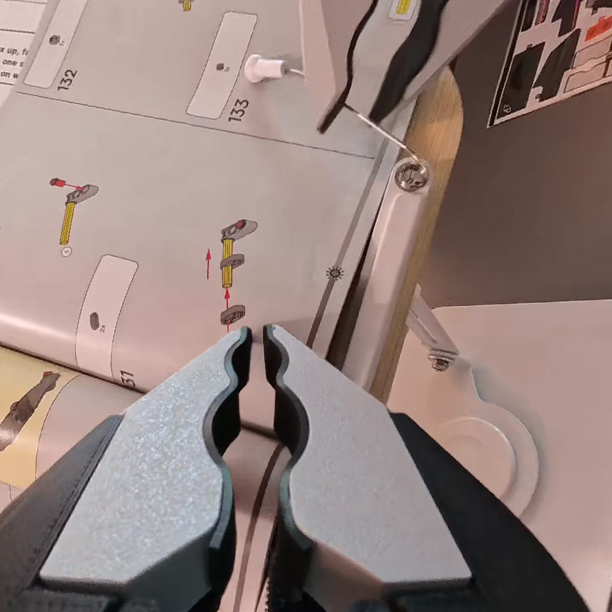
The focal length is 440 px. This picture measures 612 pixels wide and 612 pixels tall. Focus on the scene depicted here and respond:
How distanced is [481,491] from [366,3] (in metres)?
0.137

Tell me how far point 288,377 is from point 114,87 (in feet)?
0.594

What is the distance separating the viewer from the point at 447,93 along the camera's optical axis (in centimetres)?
20.5

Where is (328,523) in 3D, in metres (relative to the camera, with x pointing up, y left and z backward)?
(-0.036, -0.003, -0.067)

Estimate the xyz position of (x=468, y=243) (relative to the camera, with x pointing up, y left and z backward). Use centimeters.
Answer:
(4.4, -12.4, -37.5)

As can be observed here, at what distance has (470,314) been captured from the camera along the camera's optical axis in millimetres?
341

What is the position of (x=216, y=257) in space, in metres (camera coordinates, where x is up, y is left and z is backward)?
(0.017, 0.036, -0.172)

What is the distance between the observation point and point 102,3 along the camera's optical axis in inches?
9.18

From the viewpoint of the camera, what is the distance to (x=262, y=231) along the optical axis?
176 millimetres

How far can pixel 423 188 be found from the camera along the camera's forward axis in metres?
0.173

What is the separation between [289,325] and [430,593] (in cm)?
10.5

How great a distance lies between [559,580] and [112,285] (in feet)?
0.543

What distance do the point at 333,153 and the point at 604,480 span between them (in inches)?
8.52

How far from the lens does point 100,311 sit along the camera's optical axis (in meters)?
0.168

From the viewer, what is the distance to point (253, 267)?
0.169m

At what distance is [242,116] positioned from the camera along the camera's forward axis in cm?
20.2

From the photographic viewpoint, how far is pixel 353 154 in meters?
0.191
